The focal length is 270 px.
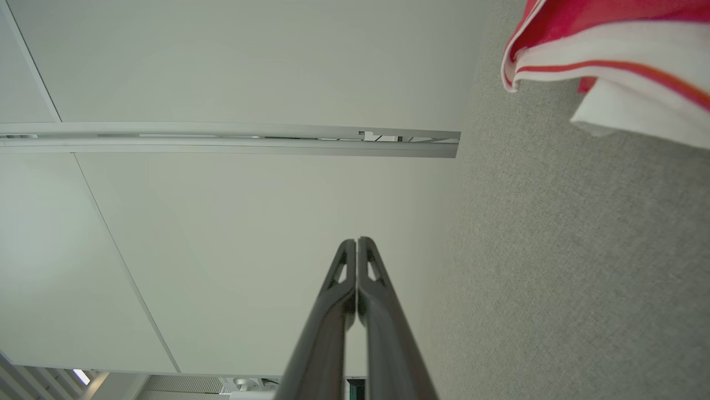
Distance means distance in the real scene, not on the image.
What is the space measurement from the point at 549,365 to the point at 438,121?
58.0cm

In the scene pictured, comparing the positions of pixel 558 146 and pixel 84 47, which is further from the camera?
pixel 84 47

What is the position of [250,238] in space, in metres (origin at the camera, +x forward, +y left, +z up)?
(0.787, 0.298, -0.049)

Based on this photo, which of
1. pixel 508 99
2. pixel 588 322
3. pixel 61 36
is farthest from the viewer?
pixel 61 36

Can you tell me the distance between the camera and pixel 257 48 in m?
0.582

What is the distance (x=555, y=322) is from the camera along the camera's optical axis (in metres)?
0.172

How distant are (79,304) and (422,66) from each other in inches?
50.50

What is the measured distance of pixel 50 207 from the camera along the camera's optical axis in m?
0.731

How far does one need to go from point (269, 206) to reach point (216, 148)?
0.191 metres

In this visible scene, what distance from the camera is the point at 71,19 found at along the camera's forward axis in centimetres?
55.1

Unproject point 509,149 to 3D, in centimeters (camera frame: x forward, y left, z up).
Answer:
(23.1, -13.1, 6.1)

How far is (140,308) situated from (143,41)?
2.620ft

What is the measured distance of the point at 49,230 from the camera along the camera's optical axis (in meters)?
0.771

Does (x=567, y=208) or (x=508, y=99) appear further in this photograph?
(x=508, y=99)

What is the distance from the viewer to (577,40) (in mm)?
137

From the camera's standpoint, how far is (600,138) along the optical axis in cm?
14.5

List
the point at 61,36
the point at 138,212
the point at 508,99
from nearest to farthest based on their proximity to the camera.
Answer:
the point at 508,99 < the point at 61,36 < the point at 138,212

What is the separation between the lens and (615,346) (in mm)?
133

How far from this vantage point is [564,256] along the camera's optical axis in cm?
16.8

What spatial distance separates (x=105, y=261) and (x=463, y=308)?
1.025 m

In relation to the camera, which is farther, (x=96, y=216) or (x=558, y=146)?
(x=96, y=216)

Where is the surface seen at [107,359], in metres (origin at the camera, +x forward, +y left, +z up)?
(1.007, 0.944, -0.526)

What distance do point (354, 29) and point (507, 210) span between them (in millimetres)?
527
